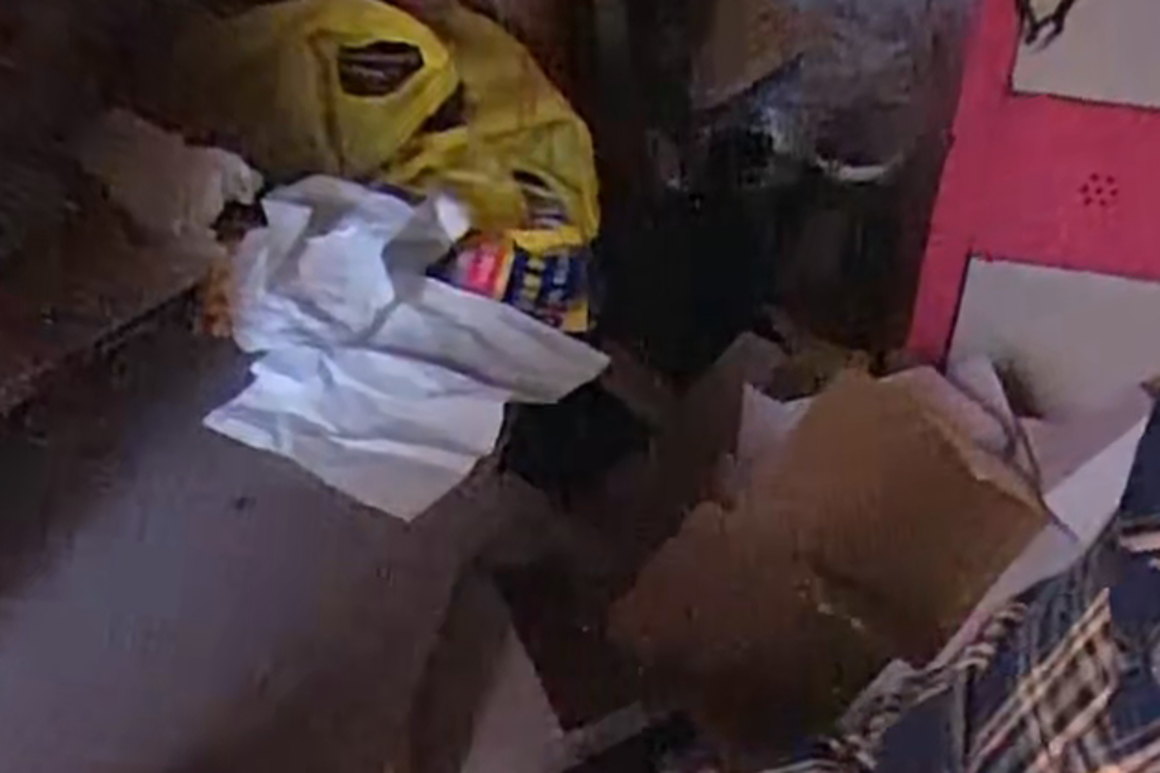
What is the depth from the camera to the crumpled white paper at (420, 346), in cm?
66.0
